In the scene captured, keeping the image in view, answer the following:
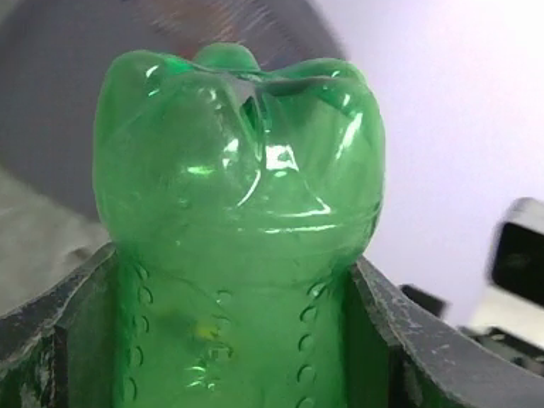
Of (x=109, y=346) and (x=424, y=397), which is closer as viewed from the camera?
(x=424, y=397)

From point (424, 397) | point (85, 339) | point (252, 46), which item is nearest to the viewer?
point (424, 397)

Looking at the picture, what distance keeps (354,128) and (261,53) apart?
0.43 m

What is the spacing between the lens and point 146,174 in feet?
0.35

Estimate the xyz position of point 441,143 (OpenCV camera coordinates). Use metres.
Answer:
(0.202, -0.072, 0.731)

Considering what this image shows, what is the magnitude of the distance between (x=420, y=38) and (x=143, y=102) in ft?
2.17

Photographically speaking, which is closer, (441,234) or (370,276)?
(370,276)

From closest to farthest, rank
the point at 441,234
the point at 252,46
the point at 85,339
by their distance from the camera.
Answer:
the point at 85,339
the point at 252,46
the point at 441,234

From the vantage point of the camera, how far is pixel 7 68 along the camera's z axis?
1.741 ft

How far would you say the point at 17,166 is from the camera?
559 mm

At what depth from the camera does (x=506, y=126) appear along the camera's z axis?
0.71m

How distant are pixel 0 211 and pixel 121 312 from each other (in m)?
0.45

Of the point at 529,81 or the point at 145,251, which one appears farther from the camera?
the point at 529,81

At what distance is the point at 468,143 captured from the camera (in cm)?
72.4

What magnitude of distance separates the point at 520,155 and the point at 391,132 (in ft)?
0.49

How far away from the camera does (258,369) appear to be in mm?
116

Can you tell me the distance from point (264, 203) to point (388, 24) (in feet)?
2.18

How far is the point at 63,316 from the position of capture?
97 millimetres

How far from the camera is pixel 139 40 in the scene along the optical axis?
49.5 cm

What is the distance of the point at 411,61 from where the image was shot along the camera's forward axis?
72.3 cm

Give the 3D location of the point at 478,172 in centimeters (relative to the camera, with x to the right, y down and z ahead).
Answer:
(24.4, -3.8, 72.7)

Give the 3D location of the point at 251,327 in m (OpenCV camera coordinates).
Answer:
(-0.004, 0.023, 0.115)
